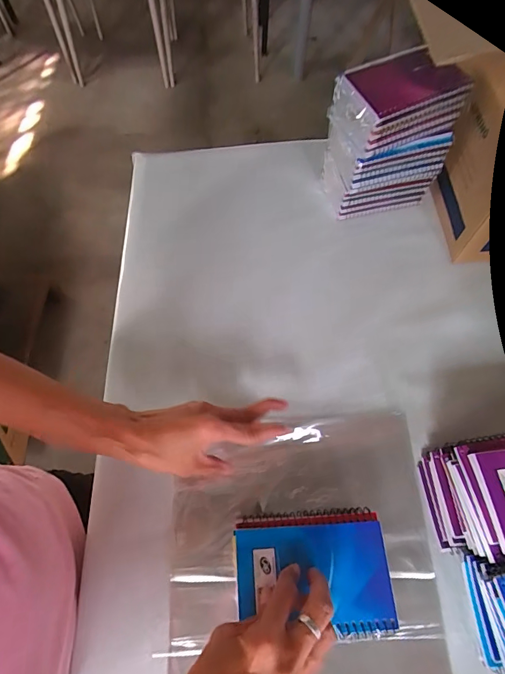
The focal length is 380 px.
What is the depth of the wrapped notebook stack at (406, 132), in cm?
54.6
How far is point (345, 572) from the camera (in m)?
0.327
